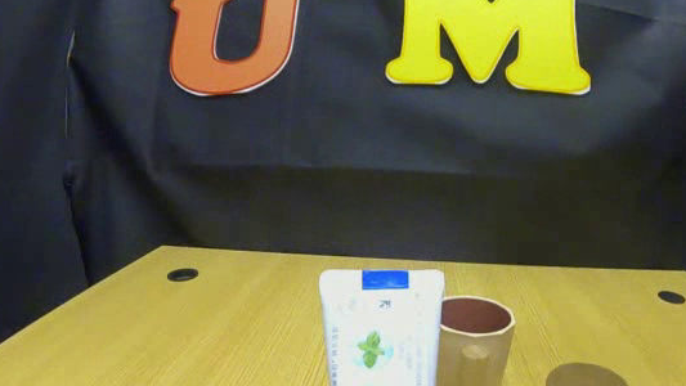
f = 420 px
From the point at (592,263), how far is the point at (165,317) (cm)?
about 69.9 centimeters
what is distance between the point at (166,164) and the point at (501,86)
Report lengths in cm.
about 62.2 centimeters
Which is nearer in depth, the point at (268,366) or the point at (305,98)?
the point at (268,366)
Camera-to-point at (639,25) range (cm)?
about 54.0 centimeters
